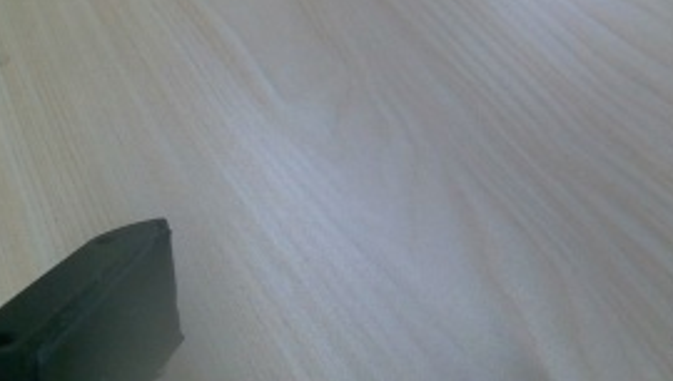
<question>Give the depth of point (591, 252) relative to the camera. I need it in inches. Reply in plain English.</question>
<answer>Estimated at 6 inches.</answer>
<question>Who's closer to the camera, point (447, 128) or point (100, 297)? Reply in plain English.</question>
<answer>Looks like point (100, 297).</answer>
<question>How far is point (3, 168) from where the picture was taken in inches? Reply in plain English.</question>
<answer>That's 7 inches.</answer>
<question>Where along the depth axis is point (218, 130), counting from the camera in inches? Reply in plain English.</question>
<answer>The camera is 7 inches from point (218, 130).</answer>
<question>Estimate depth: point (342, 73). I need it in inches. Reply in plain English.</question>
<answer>It's about 8 inches away.</answer>
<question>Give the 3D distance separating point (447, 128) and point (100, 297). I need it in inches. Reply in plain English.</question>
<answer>approx 5 inches</answer>
